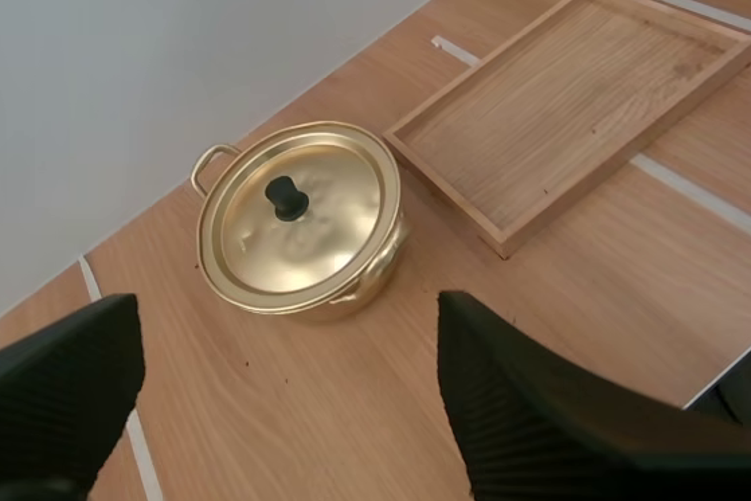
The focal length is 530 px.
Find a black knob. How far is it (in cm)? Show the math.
Position in the image: (290, 202)
Edges: (269, 183), (301, 215)
Size in pixels = √((301 - 269)² + (215 - 183)²) = 45 px
Real size ≈ 3.4 cm
Distance = focal length · real size / size in pixels = 530 · 3.4 / 45 = 40.0 cm
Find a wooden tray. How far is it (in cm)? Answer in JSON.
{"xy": [605, 71], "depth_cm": 45.3}
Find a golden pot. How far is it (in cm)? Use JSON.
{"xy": [302, 229], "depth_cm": 38.2}
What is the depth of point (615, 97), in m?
0.434
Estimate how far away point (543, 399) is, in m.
0.068
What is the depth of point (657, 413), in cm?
6.4
